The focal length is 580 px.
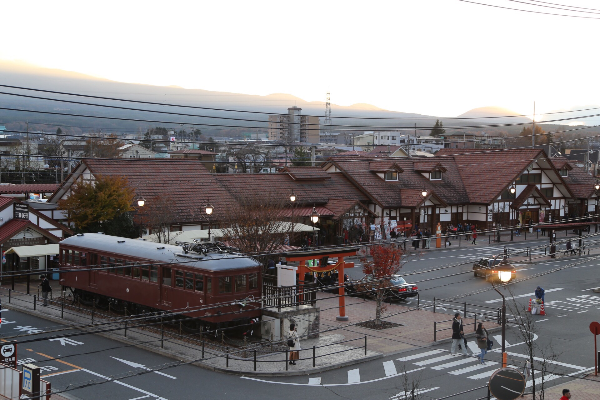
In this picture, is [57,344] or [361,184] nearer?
[57,344]

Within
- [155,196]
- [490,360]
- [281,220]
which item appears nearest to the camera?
[490,360]

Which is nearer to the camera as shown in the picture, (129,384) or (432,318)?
(129,384)

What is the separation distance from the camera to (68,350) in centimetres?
2081

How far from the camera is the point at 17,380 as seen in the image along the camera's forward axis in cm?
1464

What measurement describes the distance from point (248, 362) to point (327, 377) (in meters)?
2.91

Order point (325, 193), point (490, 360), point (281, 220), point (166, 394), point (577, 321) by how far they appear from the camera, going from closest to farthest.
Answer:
point (166, 394), point (490, 360), point (577, 321), point (281, 220), point (325, 193)

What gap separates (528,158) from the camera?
180 feet

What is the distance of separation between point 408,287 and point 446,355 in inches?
317

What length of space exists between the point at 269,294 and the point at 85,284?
9.76 meters

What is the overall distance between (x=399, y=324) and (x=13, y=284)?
64.9 feet

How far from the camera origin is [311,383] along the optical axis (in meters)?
17.8

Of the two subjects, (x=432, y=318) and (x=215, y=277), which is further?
(x=432, y=318)

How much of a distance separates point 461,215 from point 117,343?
130 ft

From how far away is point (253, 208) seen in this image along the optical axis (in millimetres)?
28938

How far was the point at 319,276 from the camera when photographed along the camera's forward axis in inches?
1216

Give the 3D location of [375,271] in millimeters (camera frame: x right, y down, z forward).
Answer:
(3322, 3143, 25656)

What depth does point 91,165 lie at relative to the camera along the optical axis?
1503 inches

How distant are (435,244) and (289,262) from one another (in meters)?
27.1

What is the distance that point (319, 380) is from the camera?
59.4 ft

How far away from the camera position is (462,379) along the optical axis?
18.1 m

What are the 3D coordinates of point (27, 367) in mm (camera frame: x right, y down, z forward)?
(-6466, 3993, 13797)

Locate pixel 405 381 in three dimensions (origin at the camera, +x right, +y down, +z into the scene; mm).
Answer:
(2753, 4743, 15148)
